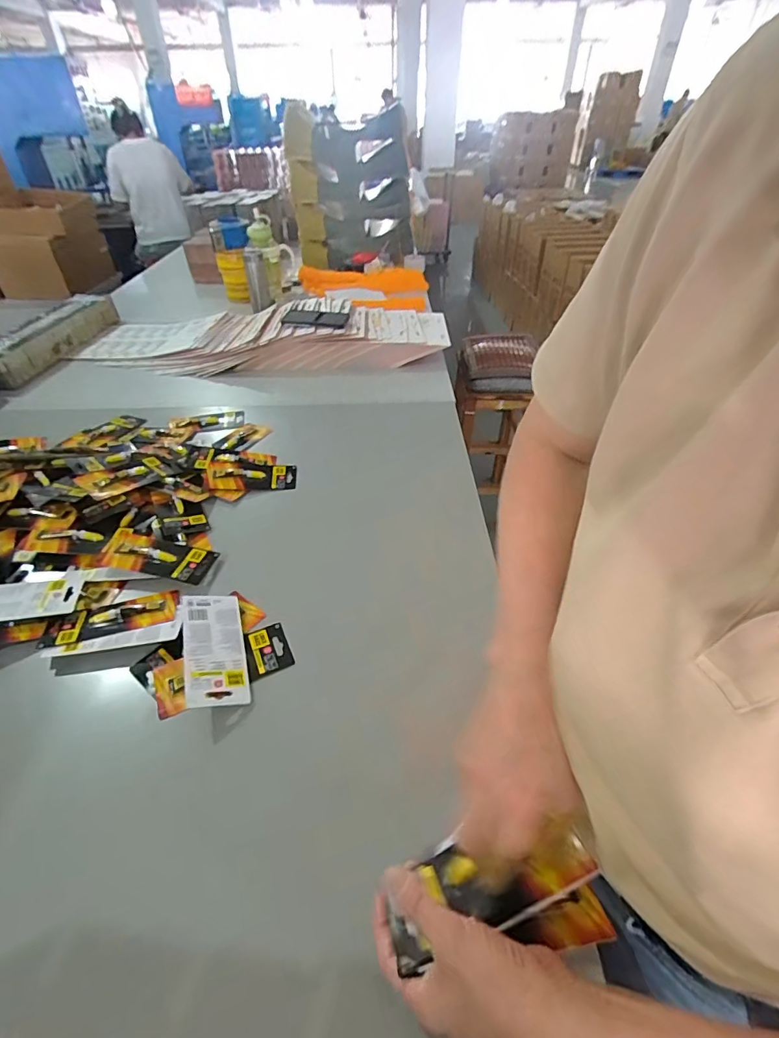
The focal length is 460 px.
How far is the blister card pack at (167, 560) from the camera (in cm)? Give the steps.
Opposite edges: (106, 546), (211, 569)
True size ≈ 15.6 cm
Size in pixels = √((211 - 106)² + (569 - 546)²) = 107 px
Distance from the camera = focal length · true size / size in pixels = 460 · 15.6 / 107 = 67.1 cm
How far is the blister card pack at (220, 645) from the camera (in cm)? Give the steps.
Opposite edges: (212, 596), (218, 707)
True size ≈ 13.5 cm
Size in pixels = √((218 - 212)² + (707 - 596)²) = 111 px
Distance from the camera = focal length · true size / size in pixels = 460 · 13.5 / 111 = 55.9 cm
